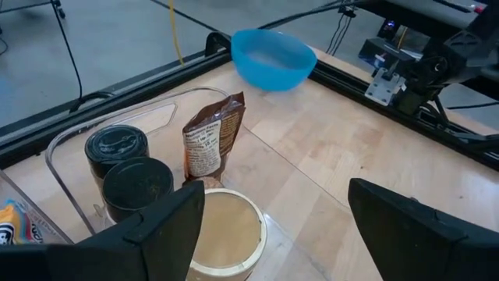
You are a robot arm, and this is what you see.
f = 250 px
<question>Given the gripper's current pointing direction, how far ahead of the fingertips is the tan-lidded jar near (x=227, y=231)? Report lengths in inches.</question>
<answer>1.1</answer>
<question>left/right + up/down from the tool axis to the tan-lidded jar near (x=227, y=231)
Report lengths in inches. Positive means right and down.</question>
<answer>(-1.0, 1.8)</answer>
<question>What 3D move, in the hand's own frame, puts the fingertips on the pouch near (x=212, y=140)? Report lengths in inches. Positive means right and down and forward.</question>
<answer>(-1.9, 1.0, 5.2)</answer>
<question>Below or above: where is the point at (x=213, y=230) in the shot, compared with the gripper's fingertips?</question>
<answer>Below</answer>
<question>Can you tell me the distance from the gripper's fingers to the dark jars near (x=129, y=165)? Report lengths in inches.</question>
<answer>4.4</answer>
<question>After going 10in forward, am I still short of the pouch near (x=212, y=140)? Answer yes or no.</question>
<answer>No</answer>
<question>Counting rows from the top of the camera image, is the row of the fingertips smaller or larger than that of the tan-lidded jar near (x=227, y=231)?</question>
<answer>Smaller</answer>
